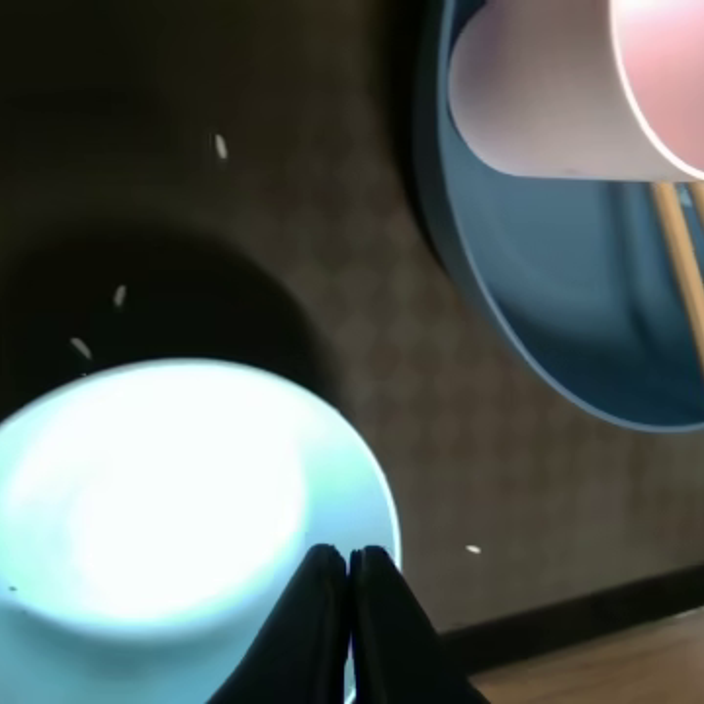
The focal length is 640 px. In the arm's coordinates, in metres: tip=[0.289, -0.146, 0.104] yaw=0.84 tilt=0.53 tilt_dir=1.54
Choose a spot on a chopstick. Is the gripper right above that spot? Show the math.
Chopstick: pixel (685, 266)
Going straight down, the gripper lands at: (193, 424)
Error right in the picture: about 0.153 m
Error up in the picture: about 0.050 m
Picture right, in the arm's axes = (cos(yaw), sin(yaw)) = (cos(0.84), sin(0.84)) = (0.667, 0.745)
Picture up, in the arm's axes = (-sin(yaw), cos(yaw)) = (-0.745, 0.667)
Move = error right * picture right + error up * picture up = 0.153 * (0.667, 0.745) + 0.050 * (-0.745, 0.667) = (0.065, 0.147) m
Goal = tip + move = (0.289, -0.146) + (0.065, 0.147) = (0.354, 0.001) m
Length of the move = sqrt(0.065^2 + 0.147^2) = 0.161 m
Lined up (within 0.02 m)? 0.161 >= 0.02, so no
